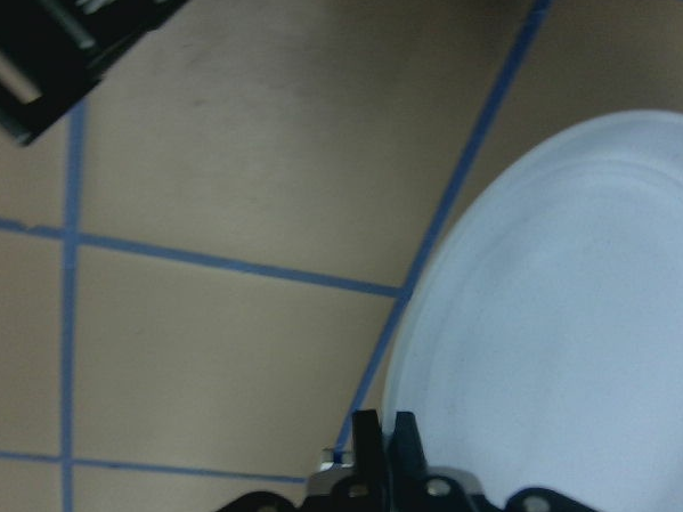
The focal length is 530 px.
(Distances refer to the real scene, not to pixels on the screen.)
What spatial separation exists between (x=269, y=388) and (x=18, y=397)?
20.2 centimetres

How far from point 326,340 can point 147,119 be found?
0.212m

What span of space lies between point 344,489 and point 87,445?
1.426ft

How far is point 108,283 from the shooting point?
37.5cm

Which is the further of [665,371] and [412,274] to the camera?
[412,274]

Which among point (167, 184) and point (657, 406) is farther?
point (167, 184)

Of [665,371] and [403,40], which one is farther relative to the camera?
[403,40]

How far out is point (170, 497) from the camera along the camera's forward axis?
52.1 cm

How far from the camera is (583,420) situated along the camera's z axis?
207mm

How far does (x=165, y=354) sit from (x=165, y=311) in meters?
0.043

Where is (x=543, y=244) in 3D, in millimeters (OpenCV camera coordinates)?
(75, -4, 196)

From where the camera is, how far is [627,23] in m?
0.307

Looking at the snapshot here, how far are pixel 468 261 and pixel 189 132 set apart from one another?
204mm

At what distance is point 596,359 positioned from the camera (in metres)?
0.203

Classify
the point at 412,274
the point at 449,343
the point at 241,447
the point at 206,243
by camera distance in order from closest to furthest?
the point at 449,343 < the point at 206,243 < the point at 412,274 < the point at 241,447

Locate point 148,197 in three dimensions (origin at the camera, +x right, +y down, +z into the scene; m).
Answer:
(-0.125, -0.038, 0.342)

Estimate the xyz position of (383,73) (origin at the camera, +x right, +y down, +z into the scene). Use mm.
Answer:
(25, -107, 311)

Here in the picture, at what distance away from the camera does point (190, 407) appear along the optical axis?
1.483 ft

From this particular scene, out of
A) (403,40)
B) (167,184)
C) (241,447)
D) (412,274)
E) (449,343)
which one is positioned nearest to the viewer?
(449,343)

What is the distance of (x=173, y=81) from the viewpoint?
0.994 ft

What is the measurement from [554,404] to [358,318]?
223 millimetres

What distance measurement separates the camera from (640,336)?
20.6 centimetres

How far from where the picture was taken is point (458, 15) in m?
0.297
